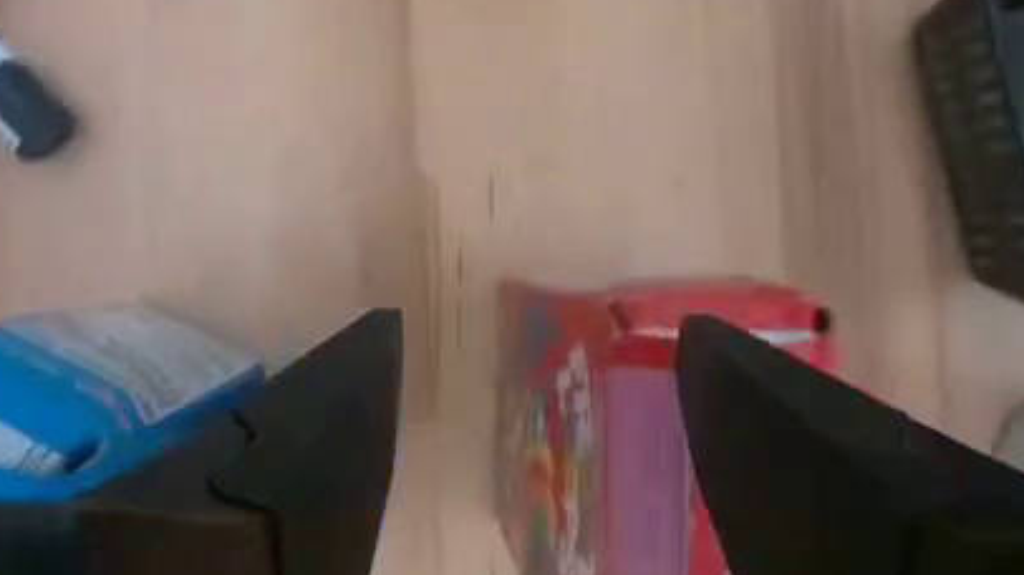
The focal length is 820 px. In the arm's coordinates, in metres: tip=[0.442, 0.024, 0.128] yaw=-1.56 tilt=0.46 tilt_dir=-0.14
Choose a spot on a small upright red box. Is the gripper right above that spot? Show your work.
Small upright red box: at (651, 437)
Spot straight below the gripper: (482, 306)
Offset right in the picture ≈ 0.016 m
Offset up in the picture ≈ -0.015 m
Picture right, in the arm's axes = (cos(yaw), sin(yaw)) = (cos(-1.56), sin(-1.56)) = (0.011, -1.000)
Picture up, in the arm's axes = (-sin(yaw), cos(yaw)) = (1.000, 0.011)
Move = offset right × picture right + offset up × picture up = 0.016 × (0.011, -1.000) + (-0.015) × (1.000, 0.011) = (-0.015, -0.016) m
Target = tip + move = (0.442, 0.024) + (-0.015, -0.016) = (0.427, 0.008) m
Distance to move = √((-0.015)² + (-0.016)²) = 0.022 m
Lined up (within 0.02 m)? 0.022 ≥ 0.02, so no
